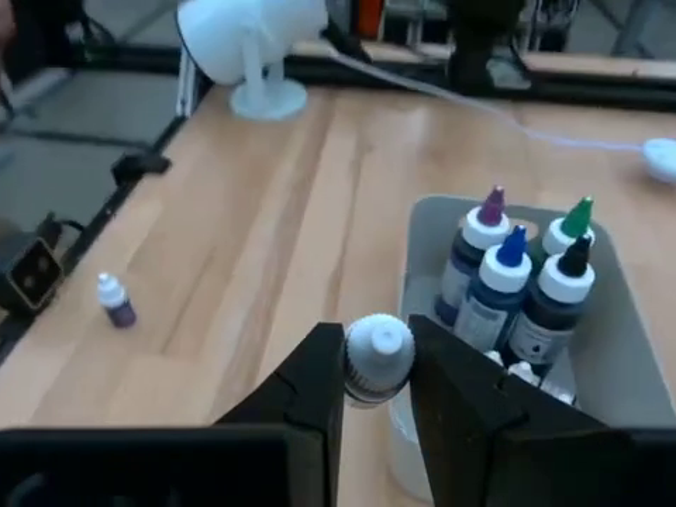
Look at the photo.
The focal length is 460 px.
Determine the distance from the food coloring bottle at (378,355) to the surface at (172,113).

Roughly 0.581 m.

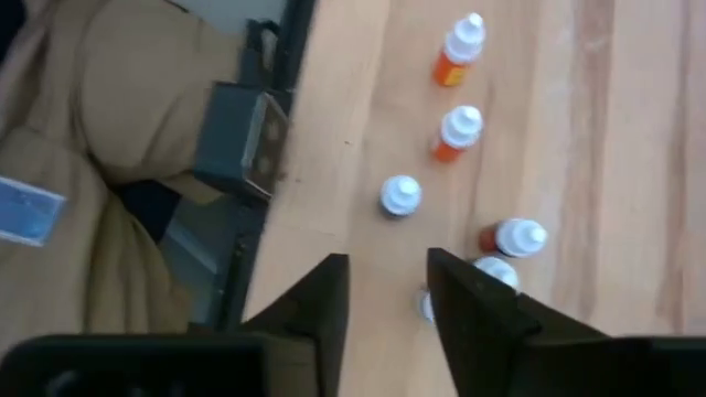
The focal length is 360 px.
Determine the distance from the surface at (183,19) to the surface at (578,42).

Roughly 0.248 m.

